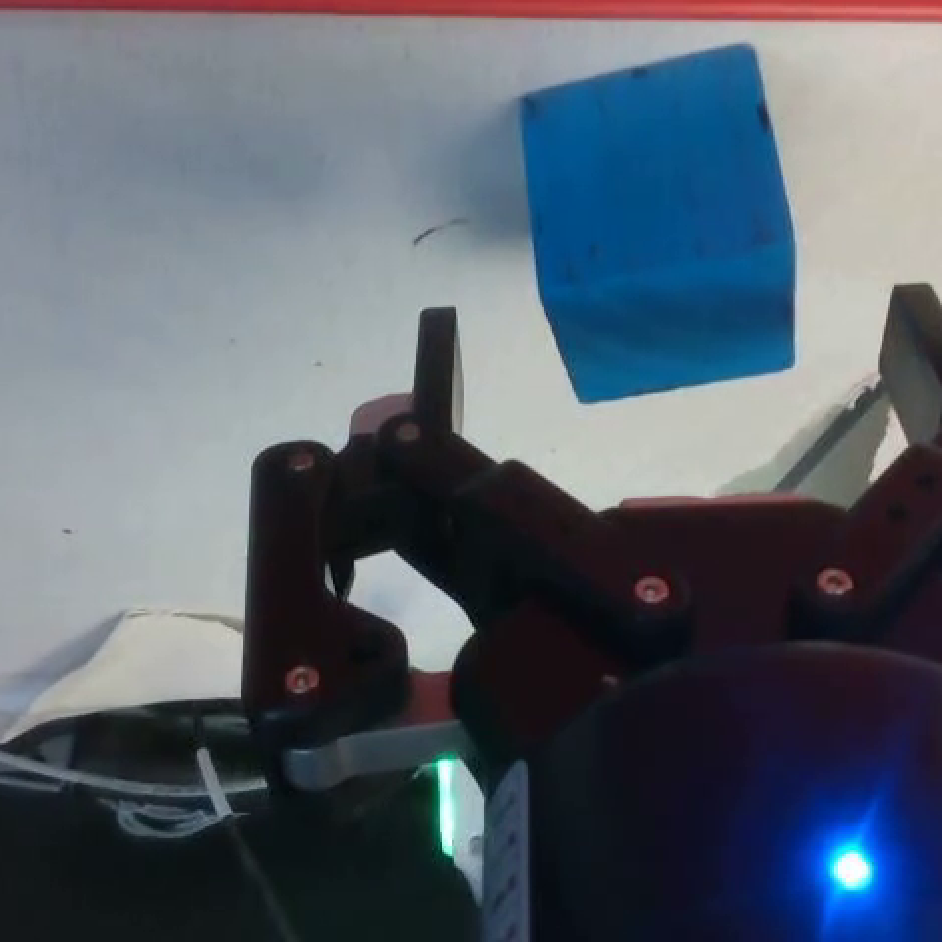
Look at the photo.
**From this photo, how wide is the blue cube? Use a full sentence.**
From the image, the width of the blue cube is estimated at 4.9 centimeters.

